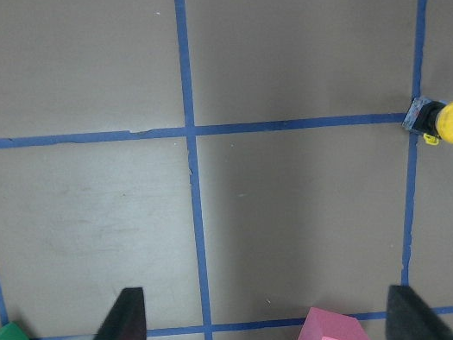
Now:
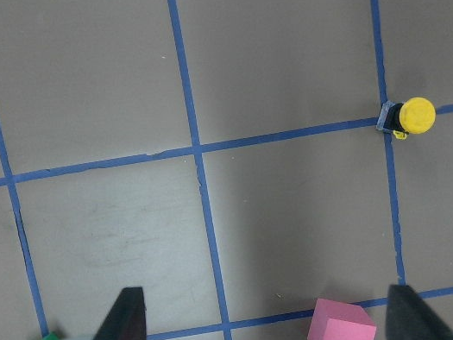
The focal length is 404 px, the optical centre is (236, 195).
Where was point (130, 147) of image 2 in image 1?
[111, 121]
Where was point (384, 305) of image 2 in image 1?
[383, 319]
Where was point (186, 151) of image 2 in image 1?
[178, 132]
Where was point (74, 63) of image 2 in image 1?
[46, 11]
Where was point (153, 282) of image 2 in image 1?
[129, 277]
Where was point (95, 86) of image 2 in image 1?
[71, 43]
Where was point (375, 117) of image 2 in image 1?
[403, 113]
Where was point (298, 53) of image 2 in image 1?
[322, 26]
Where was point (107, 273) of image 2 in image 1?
[77, 263]
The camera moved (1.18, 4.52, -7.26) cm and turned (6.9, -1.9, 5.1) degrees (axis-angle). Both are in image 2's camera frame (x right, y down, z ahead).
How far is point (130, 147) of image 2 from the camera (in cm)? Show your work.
Match in image 1: (111, 121)
Lens distortion: small
With the camera's turn undone = (111, 121) rotated by (-6.9, 1.9, -5.1) degrees = (123, 181)
Shift in y = 181 - 147 = 34 px
Pixels from centre = 181 - 195 = -14 px
Depth = (focal length · move down - pixels from centre · move ahead) / shift = (404 · 4.52 - (-14) · (-7.26)) / 34 = (1826.08 - 101.64) / 34 = 1724.44 / 34 = 50.7 cm
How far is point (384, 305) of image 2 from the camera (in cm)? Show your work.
Match in image 1: (383, 319)
Lens distortion: small
With the camera's turn undone = (383, 319) rotated by (-6.9, 1.9, -5.1) degrees = (419, 361)
Shift in y = 361 - 305 = 56 px
Pixels from centre = 361 - 195 = 166 px
Depth = (focal length · move down - pixels from centre · move ahead) / shift = (404 · 4.52 - 166 · (-7.26)) / 56 = (1826.08 - (-1205.16)) / 56 = 3031.24 / 56 = 54.1 cm
